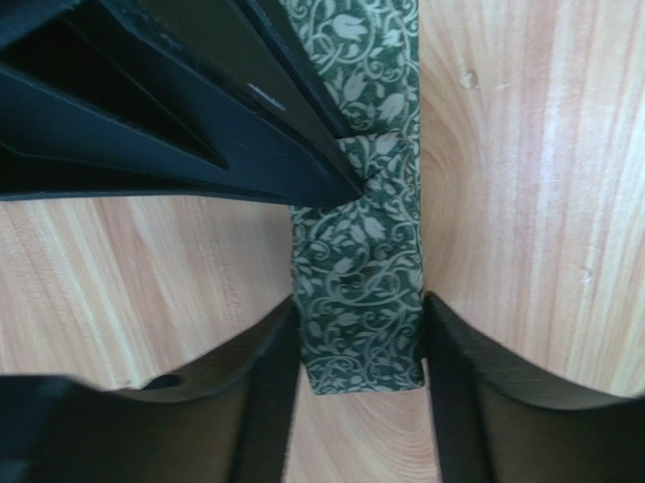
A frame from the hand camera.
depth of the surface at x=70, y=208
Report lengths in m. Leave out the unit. 0.161
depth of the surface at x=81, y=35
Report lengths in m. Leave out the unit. 0.073
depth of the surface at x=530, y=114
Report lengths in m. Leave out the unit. 0.117
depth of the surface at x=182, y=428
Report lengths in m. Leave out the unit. 0.053
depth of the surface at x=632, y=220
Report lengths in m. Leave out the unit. 0.123
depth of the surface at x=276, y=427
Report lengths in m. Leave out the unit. 0.102
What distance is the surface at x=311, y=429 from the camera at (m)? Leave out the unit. 0.186
